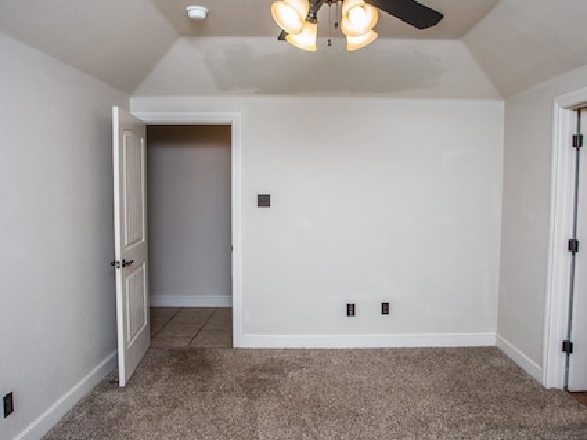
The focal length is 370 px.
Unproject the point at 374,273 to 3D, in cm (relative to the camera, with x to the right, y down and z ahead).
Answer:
(74, 48, 325)

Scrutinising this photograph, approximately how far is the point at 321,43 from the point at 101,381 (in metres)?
2.93

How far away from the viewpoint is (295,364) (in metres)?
3.00

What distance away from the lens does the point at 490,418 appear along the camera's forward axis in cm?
223

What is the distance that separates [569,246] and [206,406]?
106 inches

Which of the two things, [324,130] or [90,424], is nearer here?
[90,424]

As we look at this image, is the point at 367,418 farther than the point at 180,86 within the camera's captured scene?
No

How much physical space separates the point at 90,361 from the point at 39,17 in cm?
219

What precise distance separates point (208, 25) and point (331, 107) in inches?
45.5

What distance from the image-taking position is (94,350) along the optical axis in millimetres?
2804

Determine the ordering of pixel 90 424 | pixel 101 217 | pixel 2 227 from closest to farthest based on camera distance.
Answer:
pixel 2 227 → pixel 90 424 → pixel 101 217

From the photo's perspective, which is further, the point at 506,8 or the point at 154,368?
the point at 154,368

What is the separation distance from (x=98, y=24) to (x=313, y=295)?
2491mm

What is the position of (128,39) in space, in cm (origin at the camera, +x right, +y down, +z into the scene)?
(-105, -117, 243)

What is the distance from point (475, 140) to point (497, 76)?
0.55 meters

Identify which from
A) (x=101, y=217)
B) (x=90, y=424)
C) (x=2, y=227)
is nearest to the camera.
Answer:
(x=2, y=227)

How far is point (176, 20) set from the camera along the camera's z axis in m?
2.45

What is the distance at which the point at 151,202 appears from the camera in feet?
14.9

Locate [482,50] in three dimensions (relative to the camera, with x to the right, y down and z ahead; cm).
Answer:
(140, -125, 254)

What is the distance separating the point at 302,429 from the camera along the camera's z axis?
2205mm

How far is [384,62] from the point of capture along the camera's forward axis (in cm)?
274

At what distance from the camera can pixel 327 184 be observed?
320 cm

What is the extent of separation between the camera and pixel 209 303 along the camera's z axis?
179 inches
